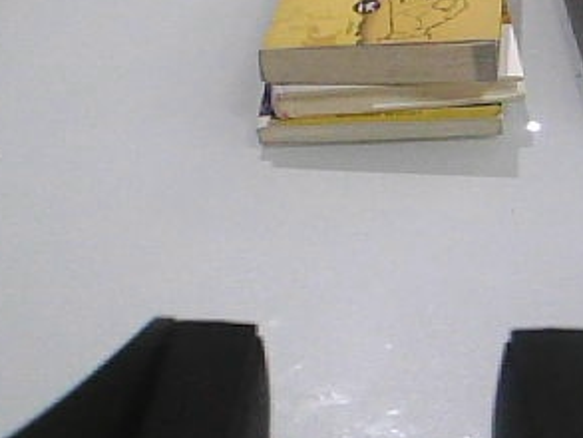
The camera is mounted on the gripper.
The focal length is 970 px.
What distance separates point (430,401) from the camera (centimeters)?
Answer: I'd say 45.2 cm.
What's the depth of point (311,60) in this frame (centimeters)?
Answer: Around 58.0 cm.
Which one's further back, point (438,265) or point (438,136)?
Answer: Point (438,136), I'd say.
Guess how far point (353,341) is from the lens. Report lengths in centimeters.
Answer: 48.5 cm from the camera.
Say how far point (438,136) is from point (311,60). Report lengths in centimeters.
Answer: roughly 9.1 cm
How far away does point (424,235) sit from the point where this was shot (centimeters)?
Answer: I'd estimate 53.4 cm.
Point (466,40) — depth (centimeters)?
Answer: Point (466,40) sits about 55.2 cm away.
